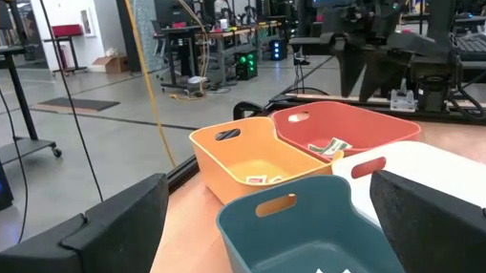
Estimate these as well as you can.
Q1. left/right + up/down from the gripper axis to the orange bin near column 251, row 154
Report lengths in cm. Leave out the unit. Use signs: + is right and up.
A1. [+1, -17]

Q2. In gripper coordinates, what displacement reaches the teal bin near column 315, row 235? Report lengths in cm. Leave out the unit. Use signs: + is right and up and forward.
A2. [+7, -17, +18]

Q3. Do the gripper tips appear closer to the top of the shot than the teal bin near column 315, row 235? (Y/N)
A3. Y

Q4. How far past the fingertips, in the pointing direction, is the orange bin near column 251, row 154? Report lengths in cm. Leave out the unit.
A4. 40

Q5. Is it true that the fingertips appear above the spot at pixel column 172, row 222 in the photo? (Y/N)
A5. Y

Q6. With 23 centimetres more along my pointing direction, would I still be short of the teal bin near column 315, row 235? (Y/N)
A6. N

